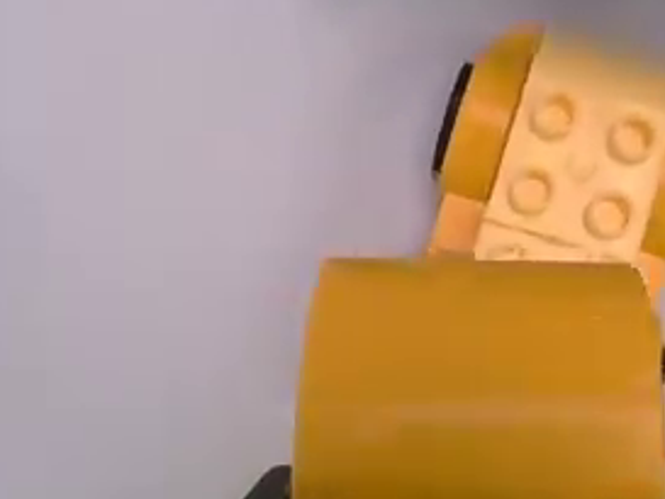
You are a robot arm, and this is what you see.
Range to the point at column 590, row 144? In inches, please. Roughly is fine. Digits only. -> 7
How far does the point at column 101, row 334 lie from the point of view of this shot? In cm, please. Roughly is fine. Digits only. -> 23
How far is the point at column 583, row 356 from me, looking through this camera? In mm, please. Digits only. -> 83
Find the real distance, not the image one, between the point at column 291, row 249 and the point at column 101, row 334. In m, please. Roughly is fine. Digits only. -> 0.05
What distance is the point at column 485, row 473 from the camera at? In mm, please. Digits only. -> 80
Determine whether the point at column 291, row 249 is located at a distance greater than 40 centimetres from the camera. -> No
